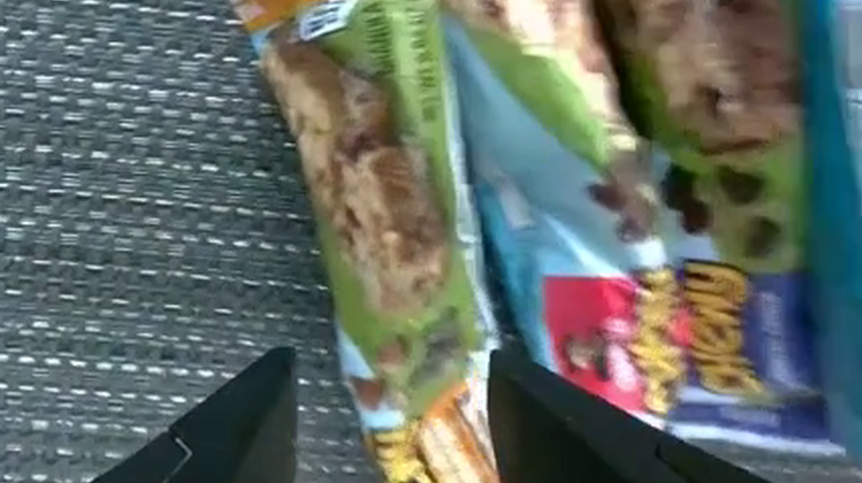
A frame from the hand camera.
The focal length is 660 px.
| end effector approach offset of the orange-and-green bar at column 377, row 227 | 0.7 cm |
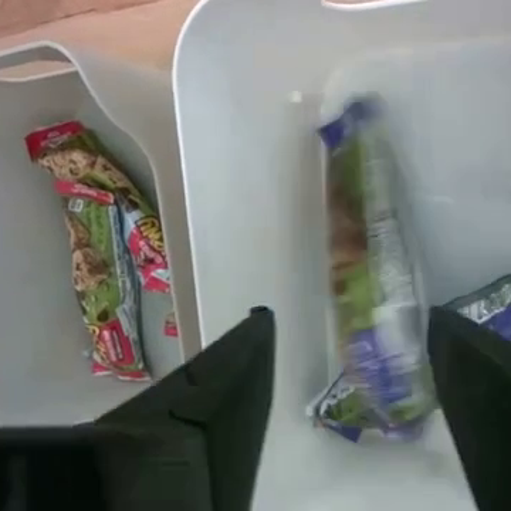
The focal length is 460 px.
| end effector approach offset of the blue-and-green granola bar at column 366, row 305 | 6.7 cm |
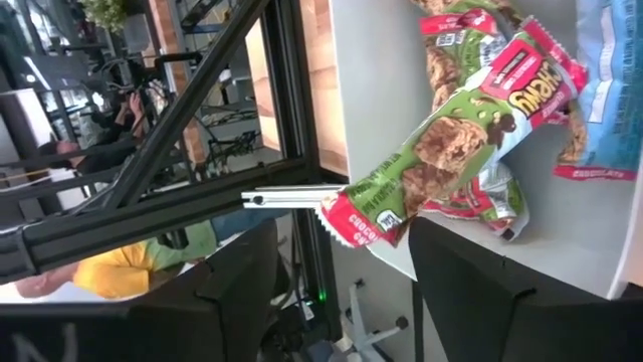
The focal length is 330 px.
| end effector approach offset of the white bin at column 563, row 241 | 6.1 cm |
